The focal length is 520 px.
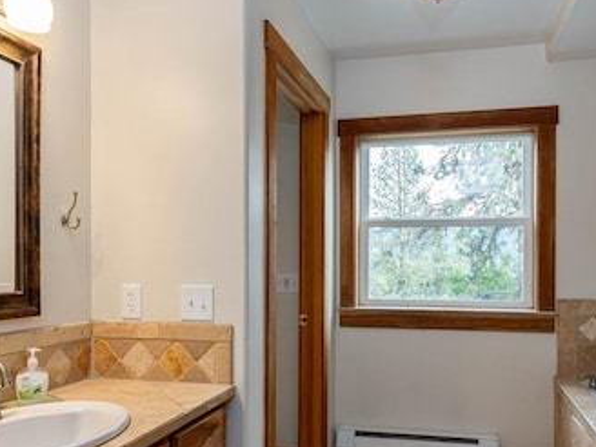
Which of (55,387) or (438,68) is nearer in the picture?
(55,387)

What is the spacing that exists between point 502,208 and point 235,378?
1.88 m

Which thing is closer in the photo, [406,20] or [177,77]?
[177,77]

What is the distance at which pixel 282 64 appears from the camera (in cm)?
217

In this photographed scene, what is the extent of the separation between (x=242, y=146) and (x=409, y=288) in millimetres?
1613

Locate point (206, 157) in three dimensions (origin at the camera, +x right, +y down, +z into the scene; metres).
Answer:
(-0.30, -0.22, 1.83)

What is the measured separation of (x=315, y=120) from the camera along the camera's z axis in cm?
281

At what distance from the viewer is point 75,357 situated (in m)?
1.85

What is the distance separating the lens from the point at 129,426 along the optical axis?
136cm

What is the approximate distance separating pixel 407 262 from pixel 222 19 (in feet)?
5.72

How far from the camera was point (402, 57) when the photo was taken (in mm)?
3022

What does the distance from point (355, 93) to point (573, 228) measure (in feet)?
4.72

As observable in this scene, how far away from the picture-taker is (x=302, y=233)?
2.80 m

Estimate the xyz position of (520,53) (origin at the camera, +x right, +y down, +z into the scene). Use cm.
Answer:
(123, -93, 284)

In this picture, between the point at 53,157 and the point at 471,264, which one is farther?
the point at 471,264

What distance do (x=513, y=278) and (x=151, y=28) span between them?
2.19 meters

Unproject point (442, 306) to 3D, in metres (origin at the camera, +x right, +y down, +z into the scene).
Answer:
(0.84, 0.48, 2.92)

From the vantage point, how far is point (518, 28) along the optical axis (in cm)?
262

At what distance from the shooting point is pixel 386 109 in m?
3.03

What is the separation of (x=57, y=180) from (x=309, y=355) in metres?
1.51

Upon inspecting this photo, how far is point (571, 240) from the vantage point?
2.69 m
